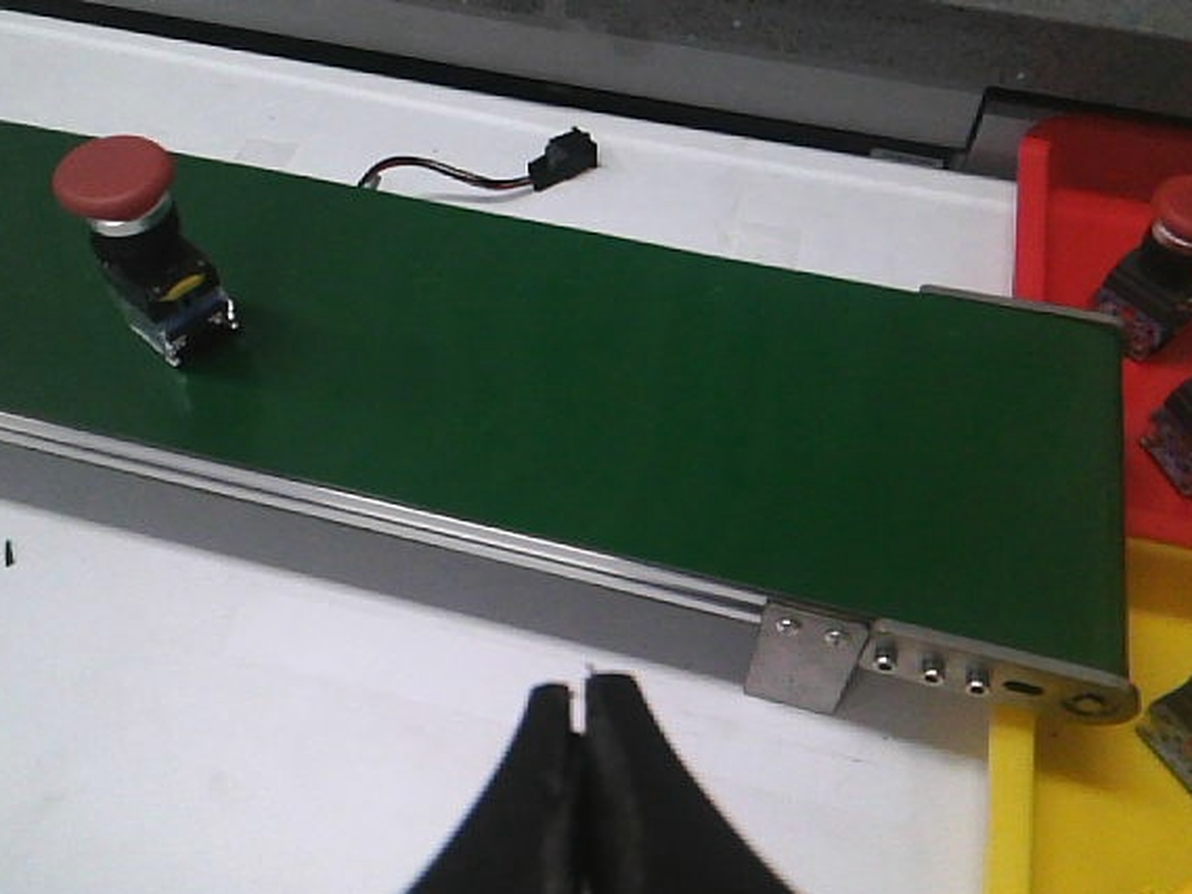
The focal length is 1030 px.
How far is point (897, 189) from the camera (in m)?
0.55
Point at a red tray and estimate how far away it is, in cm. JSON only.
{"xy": [1084, 176], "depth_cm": 53.3}
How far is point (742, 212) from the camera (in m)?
0.54
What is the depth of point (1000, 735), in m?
0.34
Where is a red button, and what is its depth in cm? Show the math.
Location: (130, 210)
Endpoints: (53, 177), (172, 177)
Span in the image = 172 − 53 = 119 px
Actual span ≈ 3.7 cm
Depth = focal length × actual span / span in the image = 1030 × 3.7 / 119 = 32.0 cm
